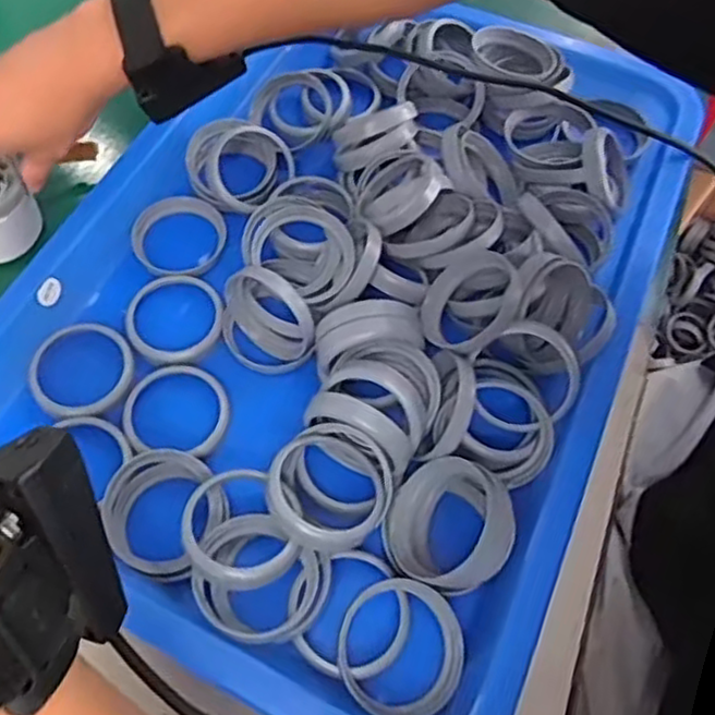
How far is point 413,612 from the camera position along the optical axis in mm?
374

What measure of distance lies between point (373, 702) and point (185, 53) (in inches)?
13.10

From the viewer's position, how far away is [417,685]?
1.190 ft

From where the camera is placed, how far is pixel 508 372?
0.427m

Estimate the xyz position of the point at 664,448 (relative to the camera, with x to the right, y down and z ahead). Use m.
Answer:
(0.220, 0.064, 0.570)

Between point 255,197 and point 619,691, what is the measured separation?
0.370 m

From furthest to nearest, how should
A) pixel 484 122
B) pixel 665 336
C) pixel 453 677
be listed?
pixel 665 336
pixel 484 122
pixel 453 677

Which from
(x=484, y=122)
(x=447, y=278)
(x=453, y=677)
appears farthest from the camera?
(x=484, y=122)

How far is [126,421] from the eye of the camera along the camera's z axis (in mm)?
407

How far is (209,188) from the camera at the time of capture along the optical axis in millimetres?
482

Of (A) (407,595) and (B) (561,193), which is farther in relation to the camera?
(B) (561,193)

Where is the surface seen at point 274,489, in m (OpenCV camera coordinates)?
(-0.041, 0.064, 0.370)

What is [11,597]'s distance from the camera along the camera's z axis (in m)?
0.194

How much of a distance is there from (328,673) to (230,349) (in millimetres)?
177

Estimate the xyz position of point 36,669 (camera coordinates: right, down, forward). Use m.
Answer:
(-0.083, 0.080, 0.196)

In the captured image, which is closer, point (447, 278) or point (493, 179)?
point (447, 278)

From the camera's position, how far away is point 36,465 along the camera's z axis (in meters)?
0.235

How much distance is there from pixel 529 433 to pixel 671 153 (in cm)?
21.7

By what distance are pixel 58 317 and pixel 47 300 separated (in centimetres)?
1.2

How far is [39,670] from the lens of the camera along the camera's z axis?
19.7 cm

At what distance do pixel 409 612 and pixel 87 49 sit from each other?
0.336 meters

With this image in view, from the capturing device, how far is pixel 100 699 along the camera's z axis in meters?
0.239

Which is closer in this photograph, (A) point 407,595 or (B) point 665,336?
(A) point 407,595
